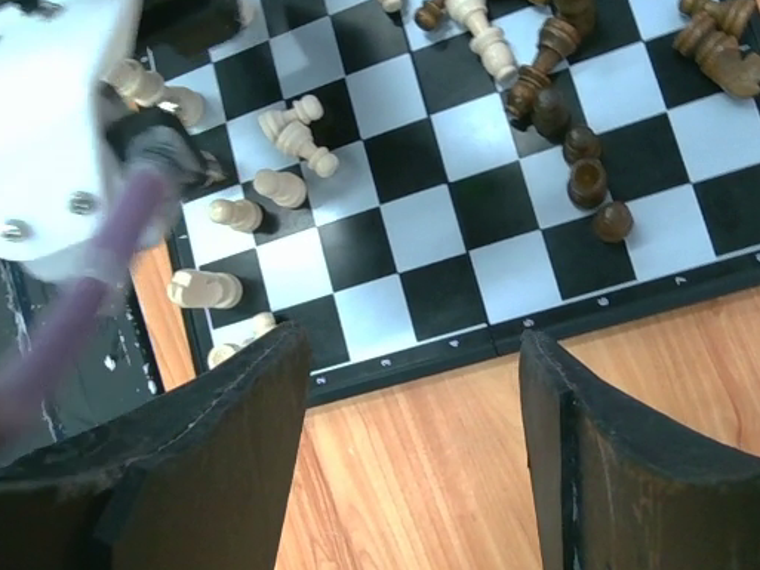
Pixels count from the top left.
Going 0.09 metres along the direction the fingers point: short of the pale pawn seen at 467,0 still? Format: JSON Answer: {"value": true}
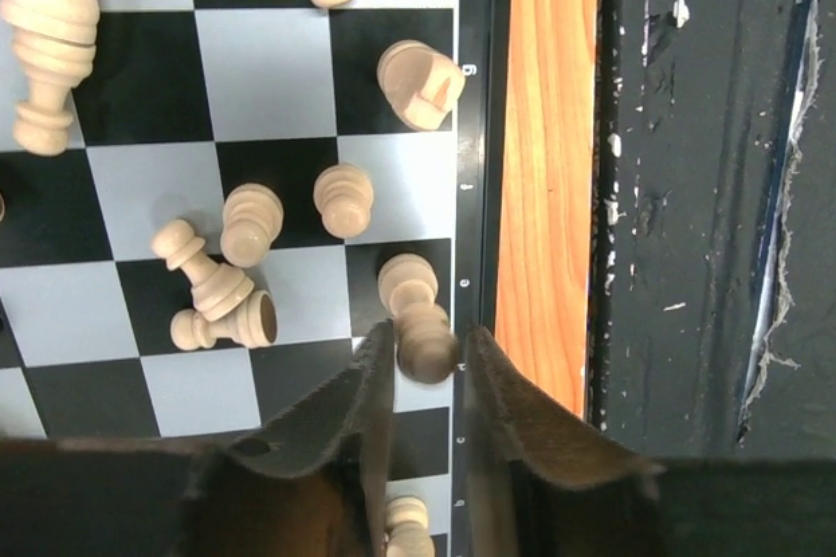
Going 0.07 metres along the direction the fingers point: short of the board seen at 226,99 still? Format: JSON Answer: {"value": false}
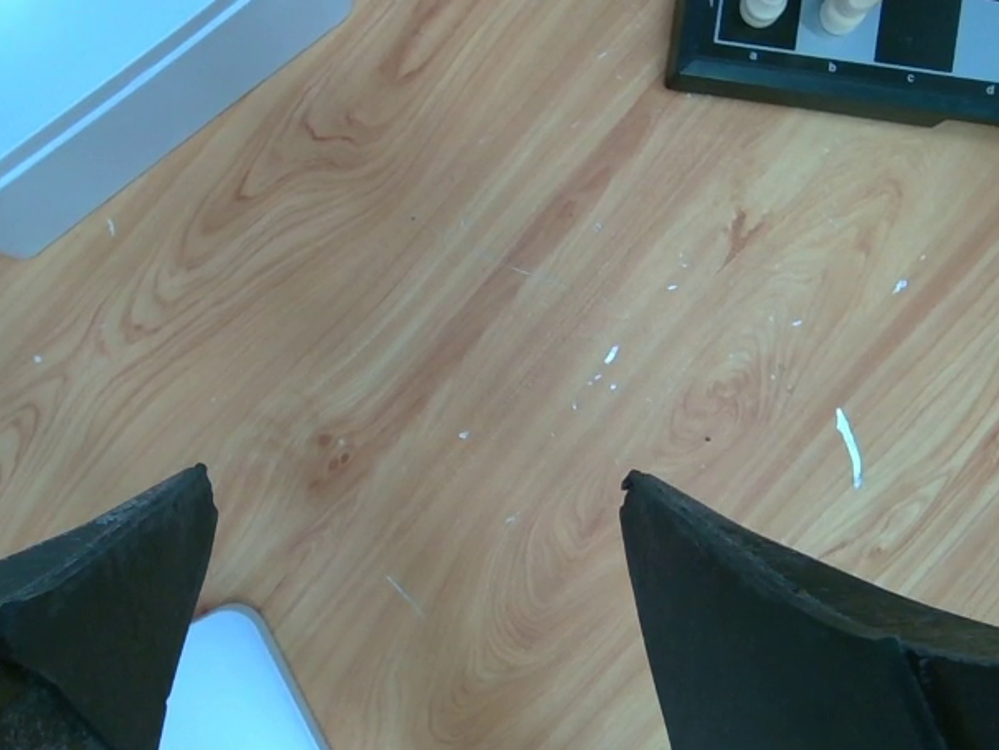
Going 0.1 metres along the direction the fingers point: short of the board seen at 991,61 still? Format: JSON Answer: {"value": true}
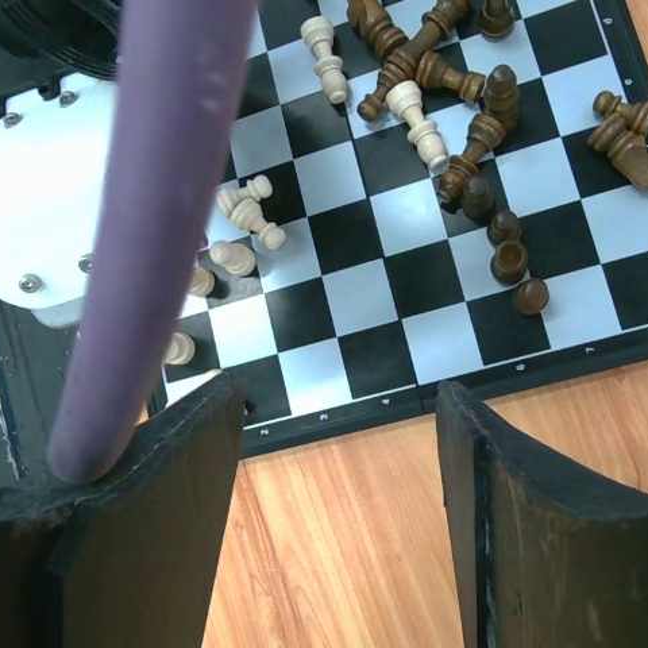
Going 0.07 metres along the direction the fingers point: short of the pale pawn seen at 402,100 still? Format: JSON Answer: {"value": true}
